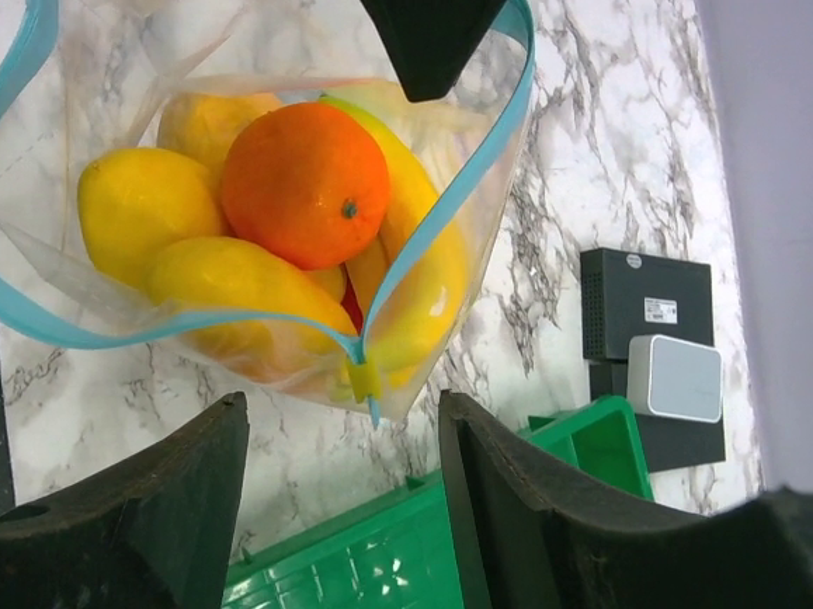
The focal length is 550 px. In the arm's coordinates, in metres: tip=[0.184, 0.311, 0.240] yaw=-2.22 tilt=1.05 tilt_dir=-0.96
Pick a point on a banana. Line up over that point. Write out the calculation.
Banana: at (414, 322)
Where the gripper would land: (196, 398)
Gap right in the image ≈ 0.060 m
Gap up in the image ≈ 0.032 m
Image right, in the arm's axes = (cos(yaw), sin(yaw)) = (cos(-2.22), sin(-2.22)) = (-0.605, -0.797)
Image up, in the arm's axes = (-sin(yaw), cos(yaw)) = (0.797, -0.605)
Move = gap right × image right + gap up × image up = 0.060 × (-0.605, -0.797) + 0.032 × (0.797, -0.605) = (-0.011, -0.067) m
Target = tip + move = (0.184, 0.311) + (-0.011, -0.067) = (0.173, 0.244) m
Length of the move = √((-0.011)² + (-0.067)²) = 0.068 m
Already lined up (within 0.02 m)? 0.068 ≥ 0.02, so no
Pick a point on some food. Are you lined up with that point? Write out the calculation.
Food: at (305, 187)
Where the gripper would land: (196, 398)
Gap right in the image ≈ 0.011 m
Gap up in the image ≈ 0.083 m
Image right, in the arm's axes = (cos(yaw), sin(yaw)) = (cos(-2.22), sin(-2.22)) = (-0.605, -0.797)
Image up, in the arm's axes = (-sin(yaw), cos(yaw)) = (0.797, -0.605)
Move = gap right × image right + gap up × image up = 0.011 × (-0.605, -0.797) + 0.083 × (0.797, -0.605) = (0.059, -0.059) m
Target = tip + move = (0.184, 0.311) + (0.059, -0.059) = (0.243, 0.252) m
Length of the move = √(0.059² + (-0.059)²) = 0.083 m
Lined up (within 0.02 m)? 0.083 ≥ 0.02, so no
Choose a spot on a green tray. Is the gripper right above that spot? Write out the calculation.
Green tray: at (361, 588)
Where the gripper would land: (196, 398)
Gap right in the image ≈ 0.114 m
Gap up in the image ≈ -0.136 m
Image right, in the arm's axes = (cos(yaw), sin(yaw)) = (cos(-2.22), sin(-2.22)) = (-0.605, -0.797)
Image up, in the arm's axes = (-sin(yaw), cos(yaw)) = (0.797, -0.605)
Move = gap right × image right + gap up × image up = 0.114 × (-0.605, -0.797) + (-0.136) × (0.797, -0.605) = (-0.177, -0.009) m
Target = tip + move = (0.184, 0.311) + (-0.177, -0.009) = (0.007, 0.302) m
Length of the move = √((-0.177)² + (-0.009)²) = 0.177 m
Lined up (within 0.02 m)? 0.177 ≥ 0.02, so no
